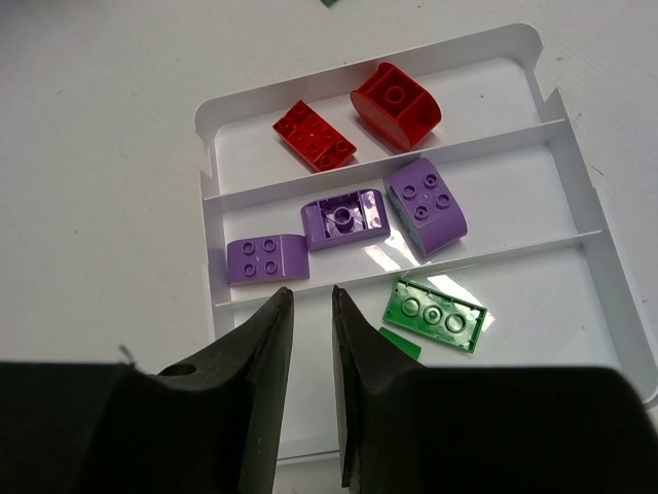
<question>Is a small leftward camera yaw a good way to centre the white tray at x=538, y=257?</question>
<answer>No.</answer>
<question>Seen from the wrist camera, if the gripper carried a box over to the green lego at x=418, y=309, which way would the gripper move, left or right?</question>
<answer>Right.</answer>
